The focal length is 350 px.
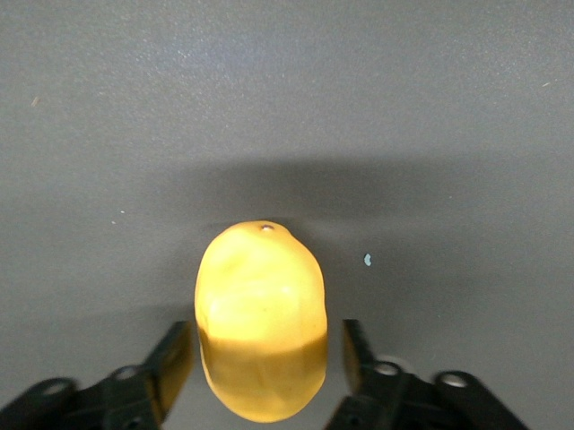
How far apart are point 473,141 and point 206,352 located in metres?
0.157

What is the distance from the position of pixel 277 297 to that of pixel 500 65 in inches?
5.88

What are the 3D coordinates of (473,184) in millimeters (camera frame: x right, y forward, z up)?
(94, 175, 17)

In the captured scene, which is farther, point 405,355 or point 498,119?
point 405,355

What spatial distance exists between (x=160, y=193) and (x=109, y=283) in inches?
2.16

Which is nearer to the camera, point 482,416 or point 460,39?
point 482,416

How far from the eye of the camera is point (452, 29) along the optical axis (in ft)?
0.516

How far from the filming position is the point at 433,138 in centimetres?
16.8

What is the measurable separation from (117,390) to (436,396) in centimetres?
9.6

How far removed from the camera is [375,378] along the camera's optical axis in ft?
0.355

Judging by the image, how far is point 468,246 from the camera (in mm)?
183

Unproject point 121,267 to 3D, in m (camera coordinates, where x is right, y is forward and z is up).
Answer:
(-0.084, 0.173, -0.024)

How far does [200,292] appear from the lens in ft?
0.446

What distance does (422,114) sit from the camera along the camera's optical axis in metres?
0.165

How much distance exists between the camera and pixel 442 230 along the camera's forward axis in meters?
0.180

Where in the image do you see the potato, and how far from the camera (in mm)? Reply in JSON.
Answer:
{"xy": [259, 323], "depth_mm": 125}

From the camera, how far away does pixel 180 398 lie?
194 millimetres

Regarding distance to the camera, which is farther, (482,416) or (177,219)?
(177,219)
